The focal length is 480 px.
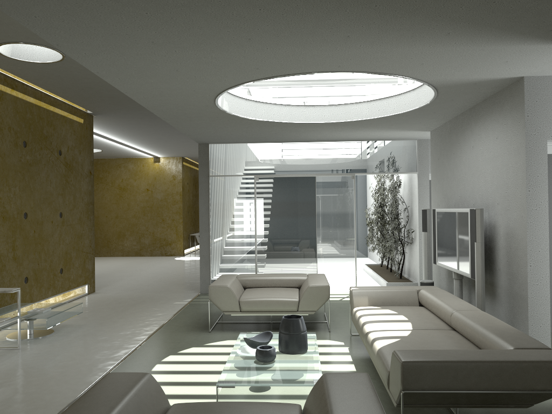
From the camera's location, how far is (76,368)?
4533mm

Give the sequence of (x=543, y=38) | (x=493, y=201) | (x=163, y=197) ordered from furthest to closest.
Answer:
(x=163, y=197) > (x=493, y=201) > (x=543, y=38)

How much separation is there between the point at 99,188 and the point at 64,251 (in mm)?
8626

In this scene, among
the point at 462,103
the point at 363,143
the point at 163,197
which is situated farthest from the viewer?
the point at 163,197

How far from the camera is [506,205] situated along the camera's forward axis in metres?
4.88

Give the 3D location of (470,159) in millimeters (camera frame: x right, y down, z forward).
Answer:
(2392, -587, 5884)

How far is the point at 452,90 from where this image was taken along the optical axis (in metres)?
4.97

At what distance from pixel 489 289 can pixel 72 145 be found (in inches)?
266

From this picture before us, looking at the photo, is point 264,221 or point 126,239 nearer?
point 264,221

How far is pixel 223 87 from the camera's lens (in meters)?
4.73

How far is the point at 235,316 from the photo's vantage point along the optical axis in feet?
21.9

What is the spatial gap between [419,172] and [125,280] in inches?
255

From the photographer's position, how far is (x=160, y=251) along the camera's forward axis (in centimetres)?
1585

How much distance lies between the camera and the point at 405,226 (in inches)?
358

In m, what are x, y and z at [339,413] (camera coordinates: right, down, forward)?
(0.28, 0.91, 2.11)

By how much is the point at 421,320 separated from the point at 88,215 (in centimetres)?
643

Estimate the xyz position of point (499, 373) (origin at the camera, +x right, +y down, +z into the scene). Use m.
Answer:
(1.31, 0.98, 2.80)

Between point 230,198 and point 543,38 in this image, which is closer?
point 543,38

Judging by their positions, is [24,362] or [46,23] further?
[24,362]

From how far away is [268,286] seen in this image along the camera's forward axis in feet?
21.4

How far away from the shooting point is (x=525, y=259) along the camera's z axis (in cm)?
450

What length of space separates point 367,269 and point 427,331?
6752 mm

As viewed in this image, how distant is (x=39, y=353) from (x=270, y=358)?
2700mm
